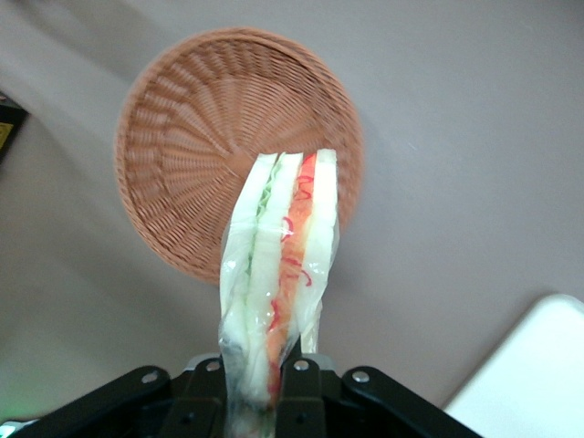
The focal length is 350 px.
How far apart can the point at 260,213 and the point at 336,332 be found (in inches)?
13.95

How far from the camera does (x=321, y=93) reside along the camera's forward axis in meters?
0.40

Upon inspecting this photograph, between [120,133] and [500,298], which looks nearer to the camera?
[120,133]

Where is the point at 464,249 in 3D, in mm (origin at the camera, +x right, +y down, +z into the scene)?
(213, 33, 443)

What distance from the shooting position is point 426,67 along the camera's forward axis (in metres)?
0.42

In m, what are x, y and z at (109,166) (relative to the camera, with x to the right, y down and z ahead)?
(-0.253, -0.078, 0.481)

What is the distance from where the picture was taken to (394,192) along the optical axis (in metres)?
0.44

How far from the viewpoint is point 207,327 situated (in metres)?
0.50

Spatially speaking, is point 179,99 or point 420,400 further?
point 179,99

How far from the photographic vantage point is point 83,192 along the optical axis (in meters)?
0.49

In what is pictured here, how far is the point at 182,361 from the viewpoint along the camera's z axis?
509 millimetres

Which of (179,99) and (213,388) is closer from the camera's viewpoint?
(213,388)

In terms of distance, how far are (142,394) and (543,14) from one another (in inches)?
20.61

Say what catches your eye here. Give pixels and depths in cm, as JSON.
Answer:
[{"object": "sandwich", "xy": [278, 265], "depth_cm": 14.6}, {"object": "tray", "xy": [538, 365], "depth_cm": 44.9}, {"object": "reddish-brown wicker basket", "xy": [192, 137], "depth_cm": 45.1}]

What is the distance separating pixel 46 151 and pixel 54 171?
0.03 meters

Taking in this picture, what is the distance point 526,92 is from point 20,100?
0.65m

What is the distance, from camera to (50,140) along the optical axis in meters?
0.48

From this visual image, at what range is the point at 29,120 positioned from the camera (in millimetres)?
484
